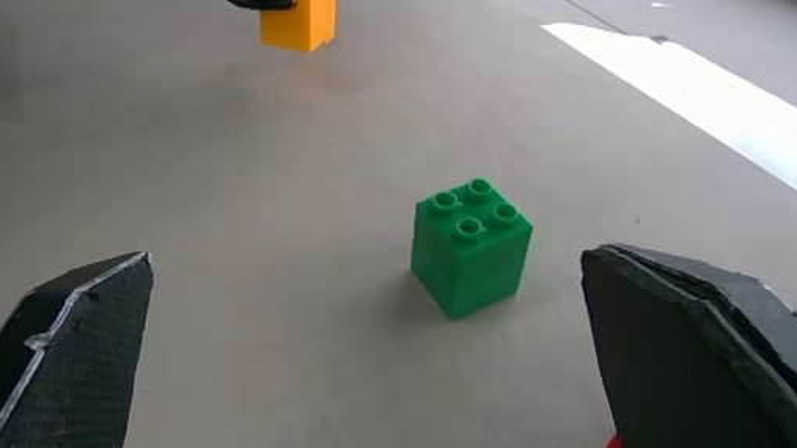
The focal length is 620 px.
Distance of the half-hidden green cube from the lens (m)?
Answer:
0.206 meters
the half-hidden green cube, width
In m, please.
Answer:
0.047 meters
